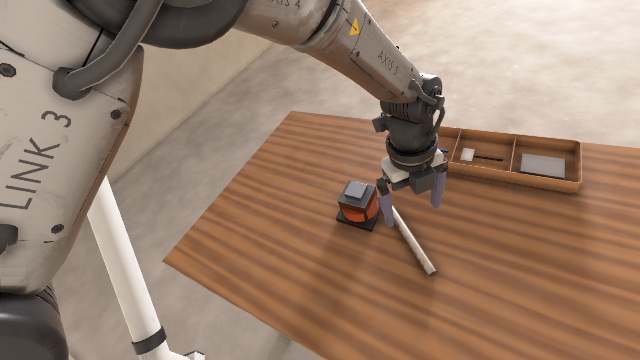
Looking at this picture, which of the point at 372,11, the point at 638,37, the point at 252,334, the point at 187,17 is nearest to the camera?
the point at 187,17

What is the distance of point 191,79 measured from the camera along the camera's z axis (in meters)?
2.771

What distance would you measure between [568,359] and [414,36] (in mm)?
2974

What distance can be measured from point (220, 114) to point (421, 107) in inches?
105.20

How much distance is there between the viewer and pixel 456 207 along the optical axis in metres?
0.615

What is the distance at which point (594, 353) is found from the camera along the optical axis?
1.331 ft

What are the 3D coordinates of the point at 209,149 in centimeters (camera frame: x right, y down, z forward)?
(-92.4, -25.5, 233.2)

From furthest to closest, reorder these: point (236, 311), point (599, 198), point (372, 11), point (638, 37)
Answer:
point (372, 11) > point (638, 37) > point (236, 311) > point (599, 198)

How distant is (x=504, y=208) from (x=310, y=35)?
59.1 centimetres

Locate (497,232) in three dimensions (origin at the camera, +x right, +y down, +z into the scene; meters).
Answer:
(0.354, 0.105, 0.557)

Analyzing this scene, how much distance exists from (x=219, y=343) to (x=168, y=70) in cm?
237.1

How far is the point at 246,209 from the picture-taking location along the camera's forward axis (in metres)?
0.768

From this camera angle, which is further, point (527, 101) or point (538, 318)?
point (527, 101)

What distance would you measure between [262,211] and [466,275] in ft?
1.619

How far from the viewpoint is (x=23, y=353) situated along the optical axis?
10.7 centimetres

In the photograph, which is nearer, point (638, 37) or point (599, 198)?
point (599, 198)

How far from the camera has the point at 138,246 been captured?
5.857ft

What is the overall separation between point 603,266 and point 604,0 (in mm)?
3180

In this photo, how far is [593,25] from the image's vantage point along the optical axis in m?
2.168

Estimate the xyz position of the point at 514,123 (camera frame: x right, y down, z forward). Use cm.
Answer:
(118.4, -34.4, 169.8)

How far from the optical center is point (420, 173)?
39.0 cm

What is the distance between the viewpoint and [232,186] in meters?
0.846
